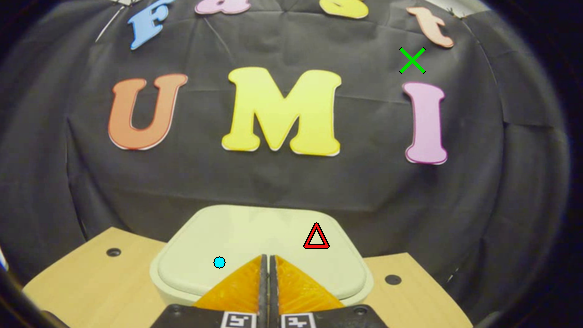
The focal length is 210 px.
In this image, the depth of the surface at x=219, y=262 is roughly 14.8 cm.
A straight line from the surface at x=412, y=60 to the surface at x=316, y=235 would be 71.6 cm long.
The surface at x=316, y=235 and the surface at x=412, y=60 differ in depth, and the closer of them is the surface at x=316, y=235.
